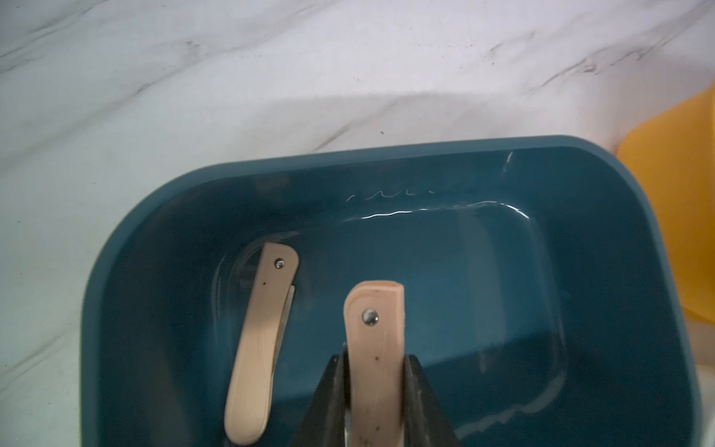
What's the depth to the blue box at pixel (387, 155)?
I'd say 10.6 centimetres.
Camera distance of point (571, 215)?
I'd say 15.6 centimetres.
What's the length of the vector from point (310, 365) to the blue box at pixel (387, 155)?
12.1 centimetres
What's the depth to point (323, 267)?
Looks like 15.5 centimetres.
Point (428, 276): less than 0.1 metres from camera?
No
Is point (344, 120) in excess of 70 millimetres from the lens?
Yes
